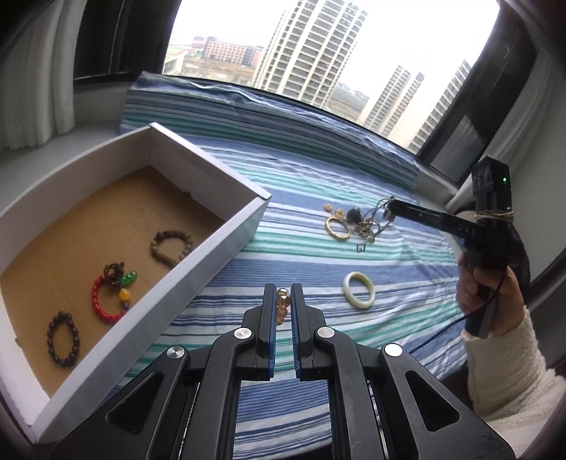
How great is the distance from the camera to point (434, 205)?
1.01 meters

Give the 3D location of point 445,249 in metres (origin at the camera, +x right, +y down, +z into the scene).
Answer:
(0.672, 0.060, 0.705)

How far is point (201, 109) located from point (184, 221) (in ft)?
1.26

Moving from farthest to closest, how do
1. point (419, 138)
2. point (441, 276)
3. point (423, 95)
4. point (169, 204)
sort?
point (419, 138) → point (423, 95) → point (441, 276) → point (169, 204)

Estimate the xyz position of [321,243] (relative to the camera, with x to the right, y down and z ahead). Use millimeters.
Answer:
(84, 20, 457)

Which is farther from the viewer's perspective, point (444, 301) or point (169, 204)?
point (444, 301)

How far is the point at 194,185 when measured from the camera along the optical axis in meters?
0.38

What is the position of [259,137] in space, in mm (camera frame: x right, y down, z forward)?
(-66, -301, 631)

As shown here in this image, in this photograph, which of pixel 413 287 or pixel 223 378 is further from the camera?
pixel 413 287

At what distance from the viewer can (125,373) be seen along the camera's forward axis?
17.9cm

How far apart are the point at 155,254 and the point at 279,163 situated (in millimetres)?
429

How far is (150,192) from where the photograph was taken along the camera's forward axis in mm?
371

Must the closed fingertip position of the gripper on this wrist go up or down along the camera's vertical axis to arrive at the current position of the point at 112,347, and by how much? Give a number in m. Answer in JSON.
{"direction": "down", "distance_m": 0.065}

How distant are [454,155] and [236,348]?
1.57m

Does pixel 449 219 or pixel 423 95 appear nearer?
pixel 449 219

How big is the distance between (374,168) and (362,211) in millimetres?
308

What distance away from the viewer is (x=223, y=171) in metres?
0.33

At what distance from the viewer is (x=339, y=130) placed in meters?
0.68

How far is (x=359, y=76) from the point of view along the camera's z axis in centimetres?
66.4

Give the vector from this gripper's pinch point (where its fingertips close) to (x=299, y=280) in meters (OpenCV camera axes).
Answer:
(0.032, 0.047, 0.247)

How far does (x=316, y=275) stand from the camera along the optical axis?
39.9 cm

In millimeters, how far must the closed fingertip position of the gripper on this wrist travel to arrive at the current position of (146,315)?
138

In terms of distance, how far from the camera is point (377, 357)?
6.3cm

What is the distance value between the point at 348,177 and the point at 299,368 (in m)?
0.74

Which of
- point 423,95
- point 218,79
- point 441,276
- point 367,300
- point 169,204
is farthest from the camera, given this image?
point 423,95

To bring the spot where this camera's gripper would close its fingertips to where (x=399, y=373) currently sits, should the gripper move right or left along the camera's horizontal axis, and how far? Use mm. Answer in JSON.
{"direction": "right", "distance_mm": 35}

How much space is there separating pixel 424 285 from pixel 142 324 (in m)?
0.64
